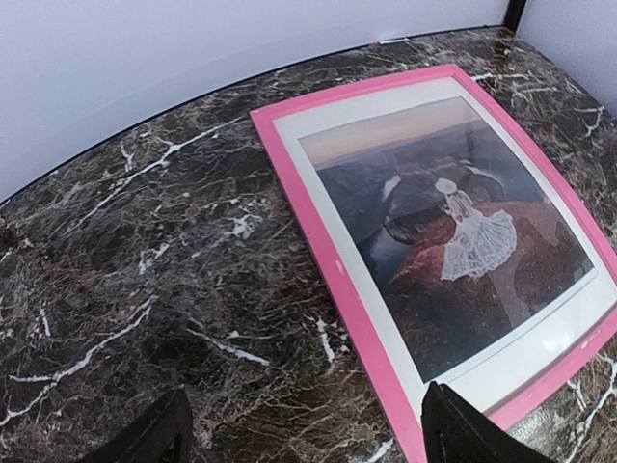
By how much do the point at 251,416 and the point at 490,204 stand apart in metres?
0.321

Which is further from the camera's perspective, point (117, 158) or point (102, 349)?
point (117, 158)

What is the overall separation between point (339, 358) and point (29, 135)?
20.71 inches

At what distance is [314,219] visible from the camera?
1.064ft

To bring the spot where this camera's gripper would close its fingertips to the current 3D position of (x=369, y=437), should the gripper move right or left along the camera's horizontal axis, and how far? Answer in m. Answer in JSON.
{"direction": "right", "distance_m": 0.055}

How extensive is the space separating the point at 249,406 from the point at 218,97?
1.329 ft

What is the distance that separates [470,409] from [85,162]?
1.716 feet

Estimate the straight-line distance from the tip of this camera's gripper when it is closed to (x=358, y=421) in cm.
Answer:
18.7

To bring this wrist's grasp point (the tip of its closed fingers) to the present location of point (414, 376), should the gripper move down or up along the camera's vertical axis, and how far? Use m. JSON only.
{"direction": "down", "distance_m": 0.066}

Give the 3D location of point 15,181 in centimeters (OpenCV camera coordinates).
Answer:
(-48.0, -8.6, 40.9)

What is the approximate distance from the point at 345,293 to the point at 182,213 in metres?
0.199

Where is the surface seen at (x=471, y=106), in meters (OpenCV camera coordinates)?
(0.243, -0.178, 0.402)

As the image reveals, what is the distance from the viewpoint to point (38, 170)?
0.421 meters

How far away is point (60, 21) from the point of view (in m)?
0.282

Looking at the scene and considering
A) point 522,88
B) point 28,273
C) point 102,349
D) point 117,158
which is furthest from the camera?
point 522,88

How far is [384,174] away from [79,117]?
1.448ft

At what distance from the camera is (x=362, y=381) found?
0.259m

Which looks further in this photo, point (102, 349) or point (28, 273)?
point (28, 273)

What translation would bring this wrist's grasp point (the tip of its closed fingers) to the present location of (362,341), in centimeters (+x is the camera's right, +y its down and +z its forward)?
(5.0, 3.8, 17.3)

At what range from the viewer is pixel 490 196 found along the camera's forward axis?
329 millimetres

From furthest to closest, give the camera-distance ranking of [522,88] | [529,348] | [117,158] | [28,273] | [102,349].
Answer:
1. [522,88]
2. [117,158]
3. [28,273]
4. [102,349]
5. [529,348]

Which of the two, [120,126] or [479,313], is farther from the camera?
[120,126]

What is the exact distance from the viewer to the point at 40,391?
25.8 centimetres

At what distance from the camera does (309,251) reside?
1.056ft

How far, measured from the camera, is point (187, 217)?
0.351 m

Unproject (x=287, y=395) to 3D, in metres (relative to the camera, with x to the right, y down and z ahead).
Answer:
(-0.011, 0.138, 0.257)

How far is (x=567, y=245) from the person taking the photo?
0.292m
